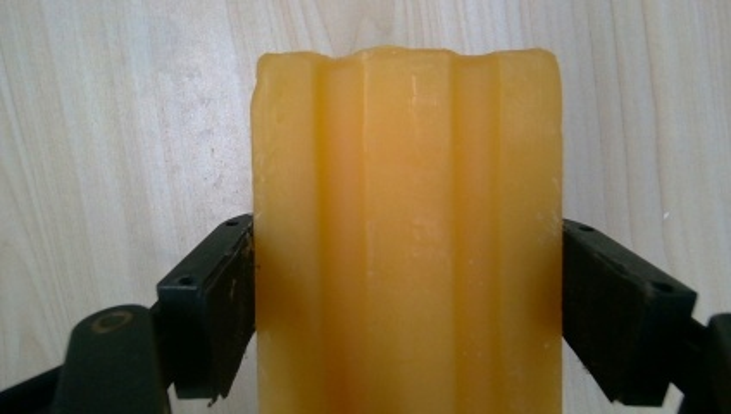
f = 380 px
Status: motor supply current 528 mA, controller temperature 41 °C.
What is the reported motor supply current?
528 mA

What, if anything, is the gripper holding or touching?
The gripper is touching both sides of a yellow-orange ribbed block.

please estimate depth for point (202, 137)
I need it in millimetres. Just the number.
169

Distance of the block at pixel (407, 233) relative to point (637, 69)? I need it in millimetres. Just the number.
159

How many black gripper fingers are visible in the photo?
Two gripper fingers

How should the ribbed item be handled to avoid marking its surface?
Grip its sides gently and evenly.

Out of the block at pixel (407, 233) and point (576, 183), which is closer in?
block at pixel (407, 233)

